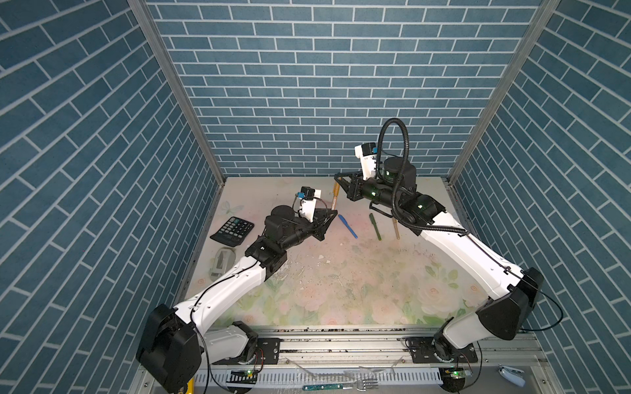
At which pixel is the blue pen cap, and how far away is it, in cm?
(342, 218), 107.8 cm
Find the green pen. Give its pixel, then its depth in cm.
(378, 231), 103.5 cm
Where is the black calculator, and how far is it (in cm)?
(233, 232), 100.6 cm
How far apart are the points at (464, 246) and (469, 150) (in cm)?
82.9
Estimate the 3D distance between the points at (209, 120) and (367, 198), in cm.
78.9
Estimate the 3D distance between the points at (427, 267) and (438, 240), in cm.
49.0
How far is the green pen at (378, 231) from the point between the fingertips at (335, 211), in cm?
37.1
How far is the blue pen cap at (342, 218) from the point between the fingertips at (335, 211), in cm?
35.1
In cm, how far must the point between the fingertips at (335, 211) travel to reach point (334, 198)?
4.5
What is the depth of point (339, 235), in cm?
102.7
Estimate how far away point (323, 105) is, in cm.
96.2
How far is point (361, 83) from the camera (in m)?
0.899
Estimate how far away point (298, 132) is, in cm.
106.4
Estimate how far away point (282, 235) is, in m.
0.585
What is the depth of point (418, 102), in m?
0.960
